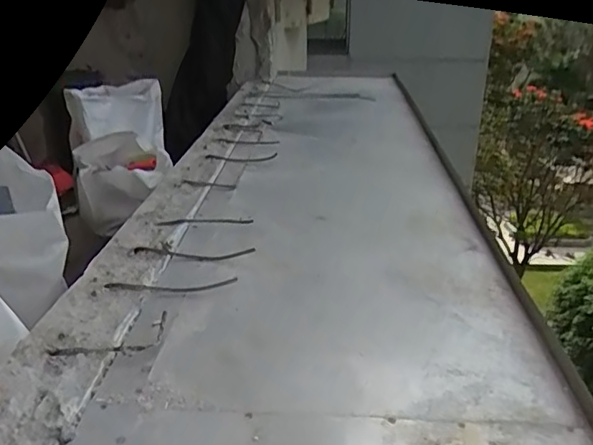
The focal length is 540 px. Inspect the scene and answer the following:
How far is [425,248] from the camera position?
3.412ft

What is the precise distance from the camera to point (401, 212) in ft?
4.116

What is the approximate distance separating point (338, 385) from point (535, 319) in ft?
1.078

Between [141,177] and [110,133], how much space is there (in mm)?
257

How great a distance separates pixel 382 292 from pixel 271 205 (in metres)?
0.401

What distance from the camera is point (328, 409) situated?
2.087 feet

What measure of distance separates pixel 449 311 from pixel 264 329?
0.933 feet

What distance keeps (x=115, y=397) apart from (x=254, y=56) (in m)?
1.776

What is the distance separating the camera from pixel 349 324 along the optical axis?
76.3 centimetres

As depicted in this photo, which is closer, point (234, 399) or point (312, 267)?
point (234, 399)

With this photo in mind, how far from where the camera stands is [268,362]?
27.45 inches

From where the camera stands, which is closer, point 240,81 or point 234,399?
point 234,399

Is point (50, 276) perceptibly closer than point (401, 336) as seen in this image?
No

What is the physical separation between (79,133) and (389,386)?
3.905 feet

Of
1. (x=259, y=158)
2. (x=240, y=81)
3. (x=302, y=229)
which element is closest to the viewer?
(x=302, y=229)

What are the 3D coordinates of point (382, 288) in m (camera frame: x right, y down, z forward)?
(0.137, 0.106, 0.852)

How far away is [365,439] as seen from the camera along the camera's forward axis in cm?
59.9

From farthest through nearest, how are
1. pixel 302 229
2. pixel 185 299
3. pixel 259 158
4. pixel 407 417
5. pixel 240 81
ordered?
pixel 240 81 → pixel 259 158 → pixel 302 229 → pixel 185 299 → pixel 407 417

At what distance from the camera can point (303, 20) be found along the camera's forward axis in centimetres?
274.9

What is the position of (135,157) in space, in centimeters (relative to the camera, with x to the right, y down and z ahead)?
(-42.5, -17.2, 141.9)

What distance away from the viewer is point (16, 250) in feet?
2.894

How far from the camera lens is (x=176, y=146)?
211.8 cm

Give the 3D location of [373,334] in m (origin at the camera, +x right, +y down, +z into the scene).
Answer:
(0.109, 0.156, 0.751)
